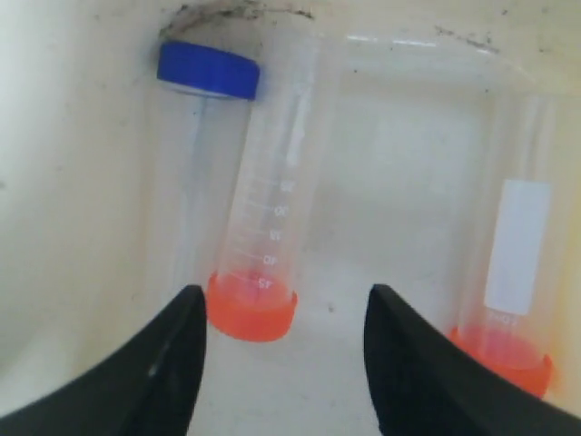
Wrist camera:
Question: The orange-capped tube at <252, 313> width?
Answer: The orange-capped tube at <252, 313>: about 3.0cm.

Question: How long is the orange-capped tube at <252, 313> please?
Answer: 11.4cm or so.

